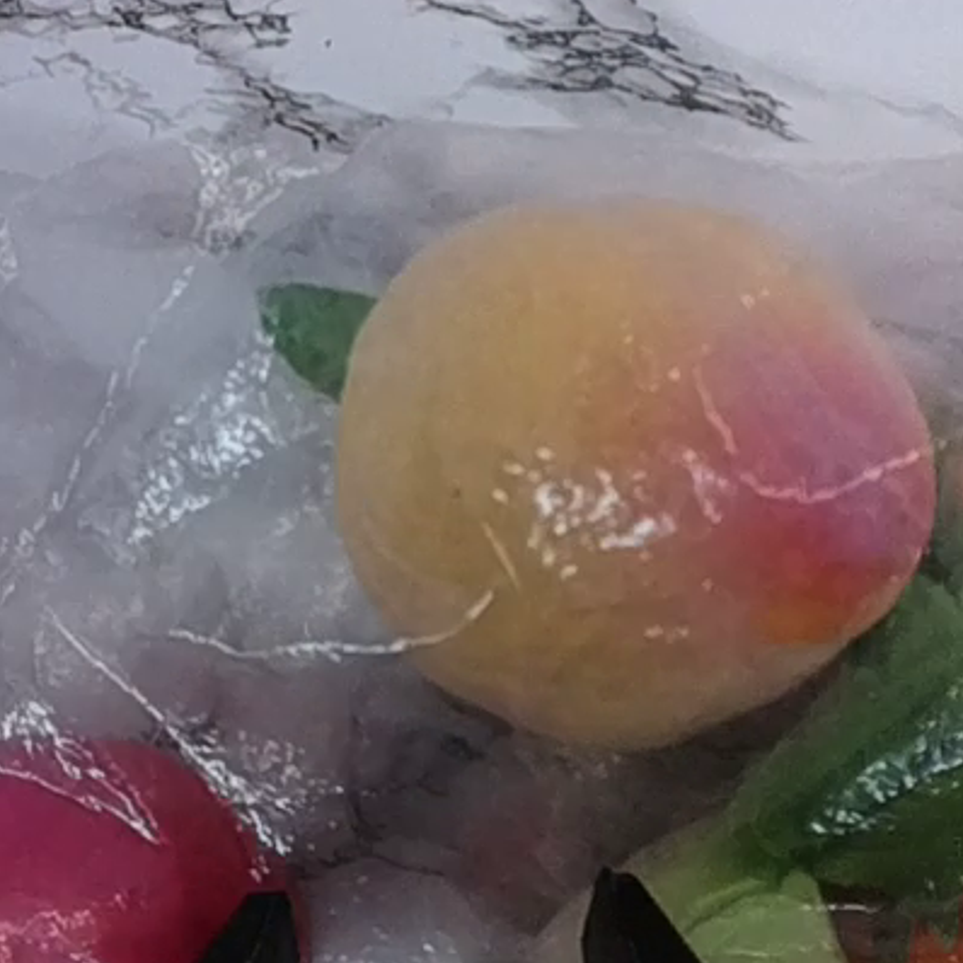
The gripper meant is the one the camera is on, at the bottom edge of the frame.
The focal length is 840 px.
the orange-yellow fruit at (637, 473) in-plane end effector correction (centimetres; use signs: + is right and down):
(+2, -5)
